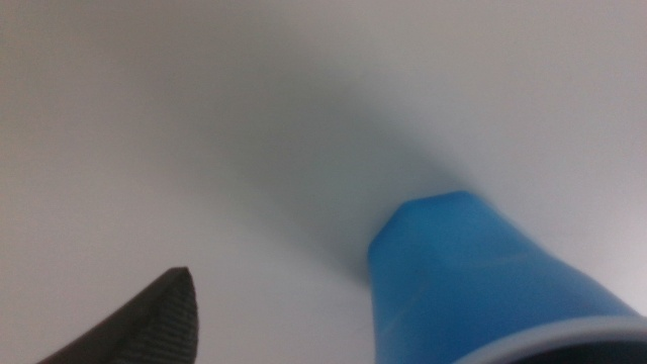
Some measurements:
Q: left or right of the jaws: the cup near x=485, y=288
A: right
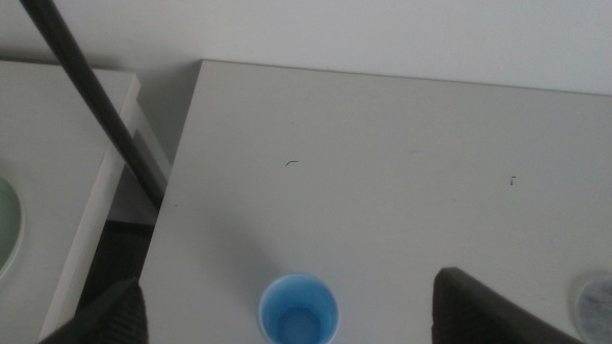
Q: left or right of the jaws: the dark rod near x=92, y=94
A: left
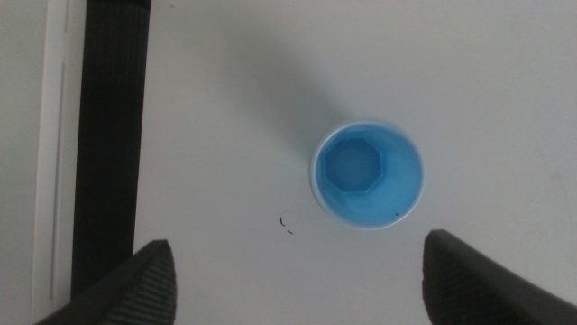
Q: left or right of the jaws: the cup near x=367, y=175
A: right
